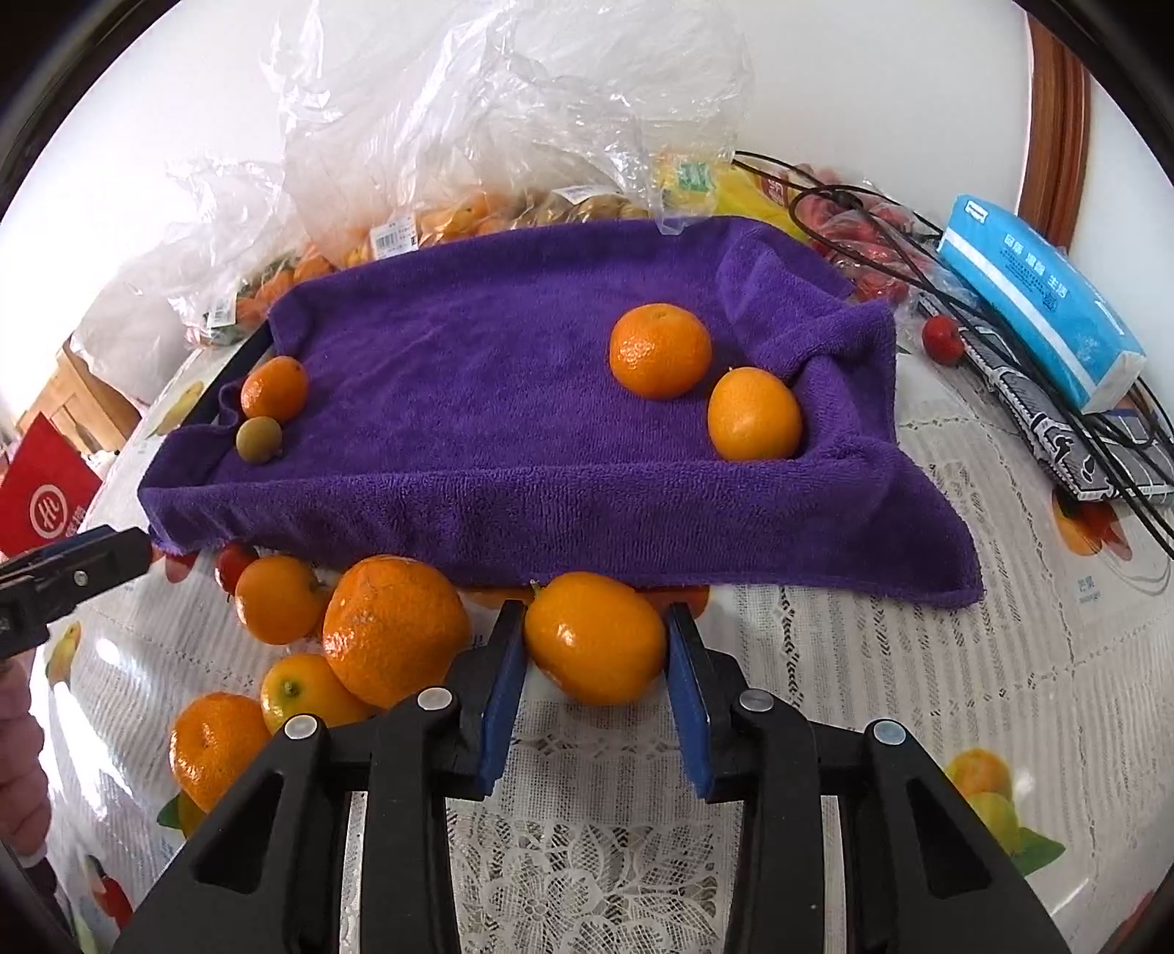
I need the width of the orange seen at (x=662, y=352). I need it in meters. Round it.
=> 0.04 meters
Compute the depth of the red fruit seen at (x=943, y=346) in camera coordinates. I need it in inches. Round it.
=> 7 inches
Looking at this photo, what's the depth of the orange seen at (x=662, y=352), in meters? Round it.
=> 0.16 meters
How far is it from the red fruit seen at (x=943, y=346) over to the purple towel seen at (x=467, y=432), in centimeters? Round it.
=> 25 centimeters
